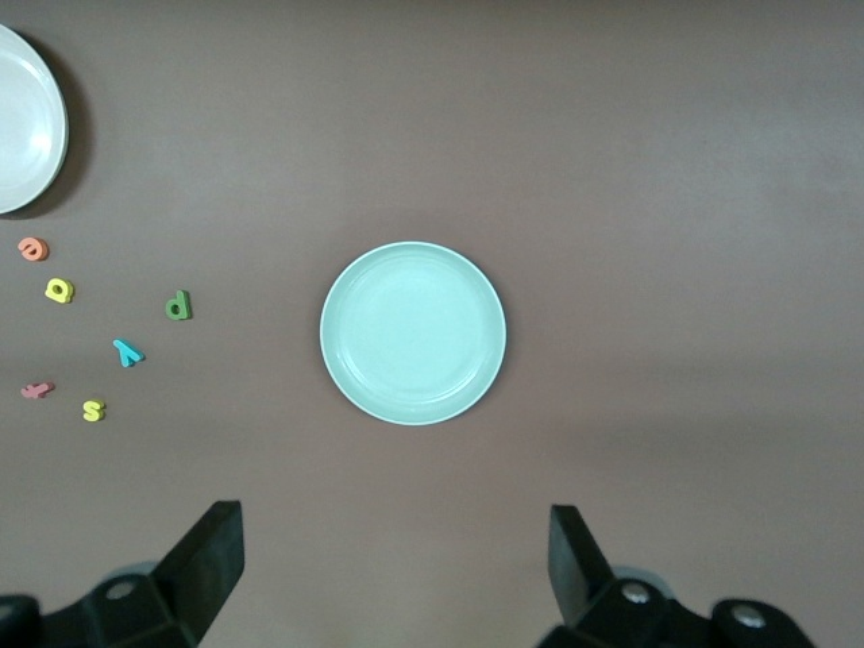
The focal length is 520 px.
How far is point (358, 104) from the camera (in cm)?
54.3
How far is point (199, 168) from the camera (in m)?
0.561
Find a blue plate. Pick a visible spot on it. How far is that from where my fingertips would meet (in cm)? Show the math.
Where the fingertips would meet: pixel (400, 516), depth ~ 16.4 cm
Blue plate: pixel (412, 317), depth ~ 57.1 cm
Ahead = object depth - fingertip depth = 57.1 - 16.4 = 40.7 cm
Right of the fingertips ~ -1.4 cm
Down from the fingertips ~ -6.9 cm
Distance = sqrt(ahead**2 + right**2 + down**2) = sqrt(40.7**2 + (-1.4)**2 + (-6.9)**2) = 41.3 cm
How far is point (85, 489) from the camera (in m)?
0.628
